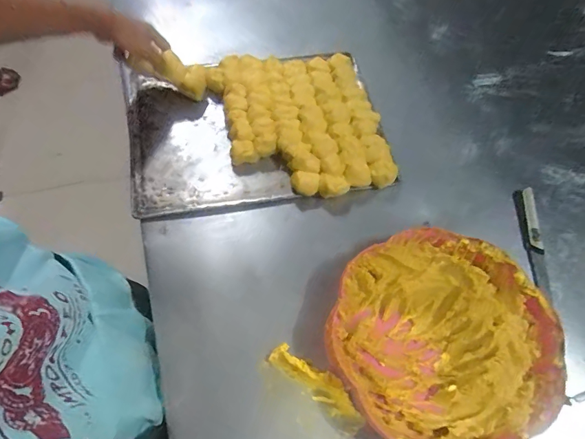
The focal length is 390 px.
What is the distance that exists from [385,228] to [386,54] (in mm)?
596

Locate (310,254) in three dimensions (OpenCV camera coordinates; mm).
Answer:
(27, 57, 613)

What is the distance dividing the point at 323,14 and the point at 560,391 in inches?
47.05

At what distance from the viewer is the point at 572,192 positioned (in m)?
0.705

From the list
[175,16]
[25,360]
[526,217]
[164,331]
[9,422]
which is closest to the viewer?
[9,422]

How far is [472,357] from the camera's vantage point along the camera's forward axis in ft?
1.698

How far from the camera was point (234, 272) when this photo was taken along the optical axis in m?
0.606

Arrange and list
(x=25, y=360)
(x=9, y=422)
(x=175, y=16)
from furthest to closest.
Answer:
(x=175, y=16)
(x=25, y=360)
(x=9, y=422)

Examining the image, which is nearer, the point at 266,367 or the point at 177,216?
the point at 266,367

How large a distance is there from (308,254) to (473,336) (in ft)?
0.853

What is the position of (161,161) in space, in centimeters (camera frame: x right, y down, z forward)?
(-22.6, -9.9, 66.9)

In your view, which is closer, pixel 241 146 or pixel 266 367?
pixel 266 367

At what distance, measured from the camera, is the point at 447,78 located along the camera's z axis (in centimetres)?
89.8

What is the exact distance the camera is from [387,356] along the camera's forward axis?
535mm

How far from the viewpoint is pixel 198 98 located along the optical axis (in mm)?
746

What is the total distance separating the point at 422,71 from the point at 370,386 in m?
0.730

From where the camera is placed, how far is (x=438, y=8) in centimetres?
74.2

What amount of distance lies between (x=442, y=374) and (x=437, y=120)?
67.3cm

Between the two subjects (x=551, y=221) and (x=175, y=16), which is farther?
(x=175, y=16)

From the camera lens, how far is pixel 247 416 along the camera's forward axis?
1.677ft

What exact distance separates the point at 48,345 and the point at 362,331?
383 millimetres

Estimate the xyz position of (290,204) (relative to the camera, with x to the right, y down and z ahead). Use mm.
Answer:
(-5, -25, 647)

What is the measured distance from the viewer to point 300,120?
27.70 inches
